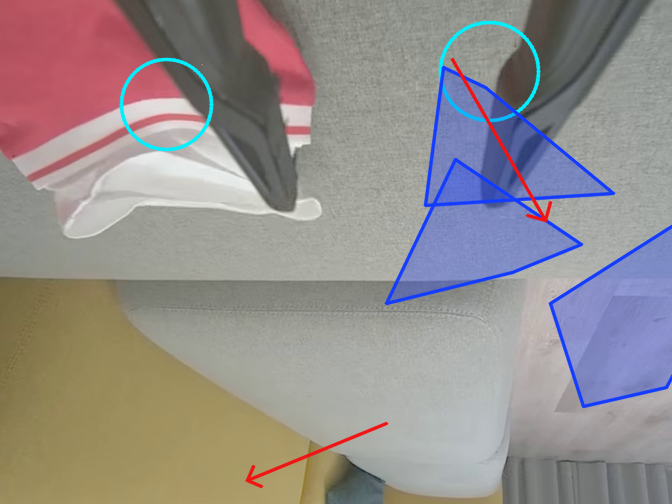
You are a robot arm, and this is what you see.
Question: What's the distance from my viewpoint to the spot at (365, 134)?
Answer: ~0.252 m.

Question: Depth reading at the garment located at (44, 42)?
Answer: ~0.196 m.

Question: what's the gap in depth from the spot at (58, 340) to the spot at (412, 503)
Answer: ~1.884 m.

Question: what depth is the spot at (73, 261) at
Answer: ~0.462 m.

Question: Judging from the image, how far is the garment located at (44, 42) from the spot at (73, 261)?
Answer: ~0.307 m.

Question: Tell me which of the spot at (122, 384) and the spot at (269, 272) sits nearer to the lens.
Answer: The spot at (269, 272).

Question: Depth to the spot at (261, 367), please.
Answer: ~0.729 m.

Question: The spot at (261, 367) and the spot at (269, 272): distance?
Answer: ~0.335 m.

